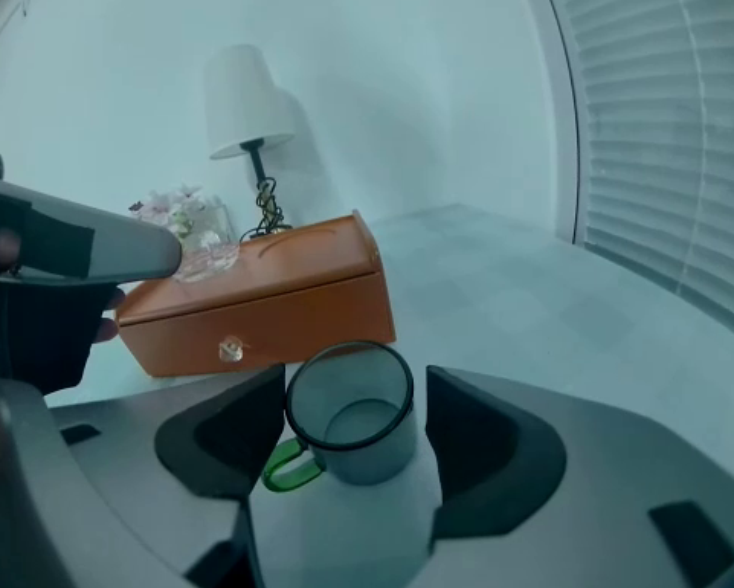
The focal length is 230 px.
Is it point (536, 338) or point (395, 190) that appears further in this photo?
point (395, 190)

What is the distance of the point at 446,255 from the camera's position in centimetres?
28.5

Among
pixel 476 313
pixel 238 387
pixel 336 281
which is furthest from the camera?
pixel 476 313

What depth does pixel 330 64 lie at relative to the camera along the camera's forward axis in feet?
1.061

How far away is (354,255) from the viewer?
0.526 feet

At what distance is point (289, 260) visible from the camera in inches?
7.04

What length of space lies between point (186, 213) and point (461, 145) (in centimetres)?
56.4

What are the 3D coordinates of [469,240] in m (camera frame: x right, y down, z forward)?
(0.148, -0.074, 0.312)

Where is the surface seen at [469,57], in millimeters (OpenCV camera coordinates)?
(194, -410, 265)

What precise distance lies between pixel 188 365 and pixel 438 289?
24.1 cm

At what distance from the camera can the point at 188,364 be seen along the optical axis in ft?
0.541

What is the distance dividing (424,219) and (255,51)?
1.424 ft

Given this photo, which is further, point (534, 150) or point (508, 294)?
point (534, 150)

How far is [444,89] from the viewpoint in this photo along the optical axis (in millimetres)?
369

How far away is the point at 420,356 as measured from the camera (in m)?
0.162

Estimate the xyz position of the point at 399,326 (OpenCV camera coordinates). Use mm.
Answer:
(27, 27, 192)

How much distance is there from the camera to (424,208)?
504 mm

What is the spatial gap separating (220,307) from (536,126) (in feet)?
1.412

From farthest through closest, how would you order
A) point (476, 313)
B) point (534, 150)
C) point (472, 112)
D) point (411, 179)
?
point (411, 179) > point (472, 112) > point (534, 150) > point (476, 313)

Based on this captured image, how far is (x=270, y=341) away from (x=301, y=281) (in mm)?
53

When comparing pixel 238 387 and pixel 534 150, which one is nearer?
pixel 238 387

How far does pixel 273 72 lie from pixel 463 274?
0.515 metres

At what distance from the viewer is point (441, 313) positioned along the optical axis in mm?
196
